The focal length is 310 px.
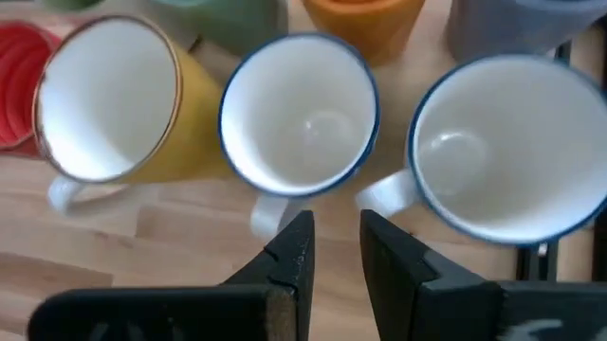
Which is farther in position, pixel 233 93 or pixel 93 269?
pixel 93 269

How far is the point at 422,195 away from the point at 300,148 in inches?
5.45

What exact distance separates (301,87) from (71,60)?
133 millimetres

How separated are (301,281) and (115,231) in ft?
1.17

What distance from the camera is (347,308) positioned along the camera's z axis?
0.937 feet

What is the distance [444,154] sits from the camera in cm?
24.0

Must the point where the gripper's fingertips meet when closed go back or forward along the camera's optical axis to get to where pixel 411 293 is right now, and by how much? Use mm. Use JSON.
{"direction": "back", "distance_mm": 45}

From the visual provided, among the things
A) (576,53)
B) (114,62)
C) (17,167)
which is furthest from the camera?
(17,167)

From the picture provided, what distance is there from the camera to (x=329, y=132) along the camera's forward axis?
258 millimetres

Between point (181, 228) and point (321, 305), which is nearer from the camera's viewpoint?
point (321, 305)

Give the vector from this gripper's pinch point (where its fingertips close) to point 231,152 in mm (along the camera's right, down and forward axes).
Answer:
(-50, -28, 49)

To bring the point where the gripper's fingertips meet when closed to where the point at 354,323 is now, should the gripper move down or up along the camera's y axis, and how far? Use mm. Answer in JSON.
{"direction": "down", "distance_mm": 123}

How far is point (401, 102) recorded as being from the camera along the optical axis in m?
0.25

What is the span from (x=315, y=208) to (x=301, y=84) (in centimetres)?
14.3

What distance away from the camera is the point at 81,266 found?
0.35 meters

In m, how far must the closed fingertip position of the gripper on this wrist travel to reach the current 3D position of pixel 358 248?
0.19

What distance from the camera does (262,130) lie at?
0.19 m

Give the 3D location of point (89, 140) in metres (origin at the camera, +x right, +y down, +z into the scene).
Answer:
(-0.124, -0.017, 0.171)

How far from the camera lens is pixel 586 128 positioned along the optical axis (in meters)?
0.13

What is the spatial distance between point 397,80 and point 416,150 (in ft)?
0.43

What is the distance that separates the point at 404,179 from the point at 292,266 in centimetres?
9.7

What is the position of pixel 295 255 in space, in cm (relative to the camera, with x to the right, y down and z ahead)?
(-0.3, 1.9, 7.1)

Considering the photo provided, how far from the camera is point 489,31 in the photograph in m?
0.18

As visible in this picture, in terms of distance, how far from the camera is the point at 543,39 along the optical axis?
0.574 feet

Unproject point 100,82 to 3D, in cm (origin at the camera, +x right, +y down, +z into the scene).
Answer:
(-11.8, -5.0, 17.2)

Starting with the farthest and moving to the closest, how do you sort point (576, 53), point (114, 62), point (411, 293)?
point (576, 53)
point (114, 62)
point (411, 293)

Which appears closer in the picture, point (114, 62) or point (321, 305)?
point (114, 62)
